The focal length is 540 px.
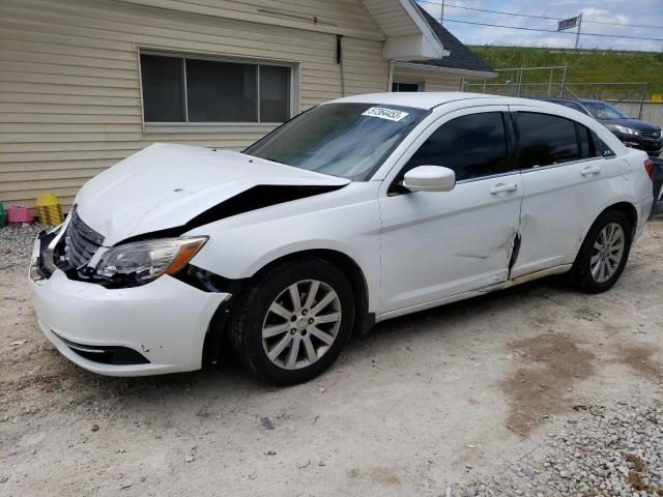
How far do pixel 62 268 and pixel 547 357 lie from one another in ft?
10.3

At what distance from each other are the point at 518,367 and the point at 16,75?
6.74 meters

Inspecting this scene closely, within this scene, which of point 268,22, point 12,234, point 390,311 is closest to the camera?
point 390,311

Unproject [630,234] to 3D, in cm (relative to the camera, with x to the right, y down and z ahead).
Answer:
(276, -13, 502)

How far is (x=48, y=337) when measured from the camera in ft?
9.97

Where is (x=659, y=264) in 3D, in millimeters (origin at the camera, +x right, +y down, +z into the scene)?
(3706, 182, 6141)

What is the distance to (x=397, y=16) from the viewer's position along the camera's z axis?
368 inches

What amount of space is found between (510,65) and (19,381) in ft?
173

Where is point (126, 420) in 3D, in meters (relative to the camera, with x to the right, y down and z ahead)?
(-1.09, 0.92, 2.89)

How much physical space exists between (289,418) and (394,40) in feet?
28.4

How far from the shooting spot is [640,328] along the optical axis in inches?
171

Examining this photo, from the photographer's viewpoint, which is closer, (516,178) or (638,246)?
(516,178)

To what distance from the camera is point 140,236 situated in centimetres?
279

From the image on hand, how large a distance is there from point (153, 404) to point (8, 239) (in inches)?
175

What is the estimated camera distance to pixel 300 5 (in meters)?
8.98

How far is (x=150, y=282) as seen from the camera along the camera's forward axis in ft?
8.85

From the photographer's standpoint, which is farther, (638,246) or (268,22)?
(268,22)

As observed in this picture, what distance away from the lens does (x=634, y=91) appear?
2489 centimetres

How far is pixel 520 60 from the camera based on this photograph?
50.7m

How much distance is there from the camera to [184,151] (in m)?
3.95

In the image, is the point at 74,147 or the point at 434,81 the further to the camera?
the point at 434,81

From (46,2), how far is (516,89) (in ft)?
88.9

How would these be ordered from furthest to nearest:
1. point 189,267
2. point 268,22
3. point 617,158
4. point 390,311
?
point 268,22
point 617,158
point 390,311
point 189,267
